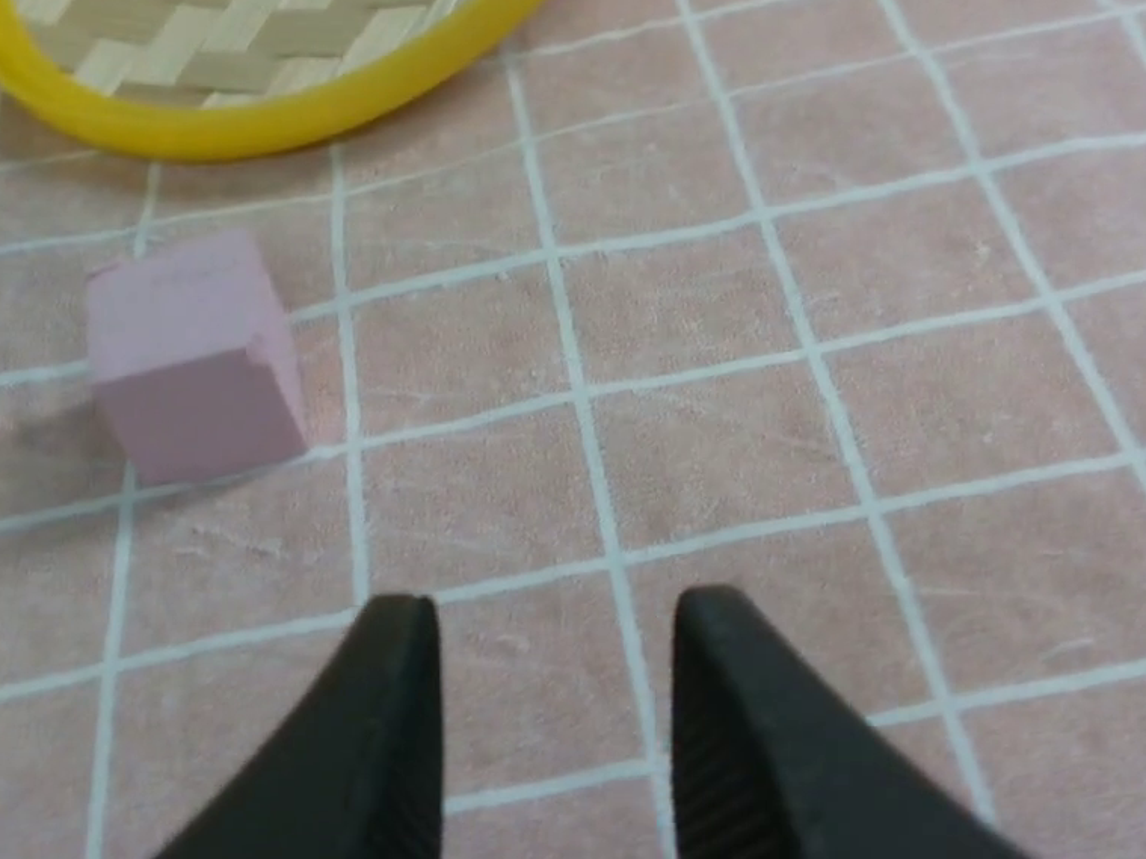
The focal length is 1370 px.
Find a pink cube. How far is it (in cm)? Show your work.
Location: (192, 343)
Edge pixels: (164, 248), (221, 476)
Size in pixels = √((221 − 164)² + (476 − 248)²) = 235 px
Physical size ≈ 4.8 cm
Depth = focal length × physical size ÷ size in pixels = 1370 × 4.8 ÷ 235 = 28.0 cm
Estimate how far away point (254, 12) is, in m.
0.38
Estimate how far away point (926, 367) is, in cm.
27.3
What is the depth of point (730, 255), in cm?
30.2
